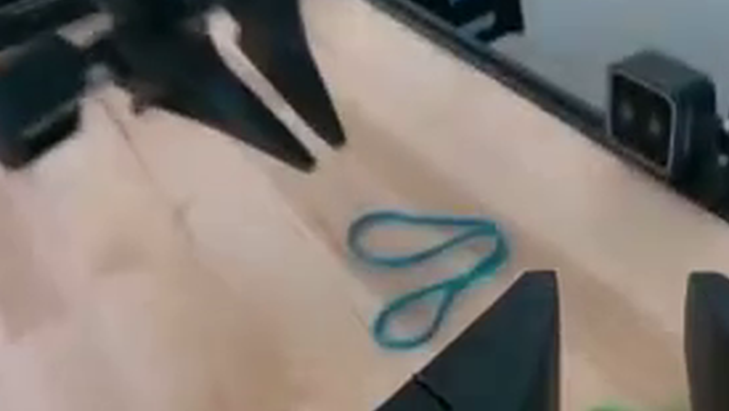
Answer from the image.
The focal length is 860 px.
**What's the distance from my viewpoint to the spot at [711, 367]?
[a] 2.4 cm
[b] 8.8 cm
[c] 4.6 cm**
[b] 8.8 cm

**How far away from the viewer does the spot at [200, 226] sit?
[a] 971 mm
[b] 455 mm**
[b] 455 mm

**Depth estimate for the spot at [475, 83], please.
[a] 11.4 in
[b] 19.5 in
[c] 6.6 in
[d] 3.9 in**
[b] 19.5 in

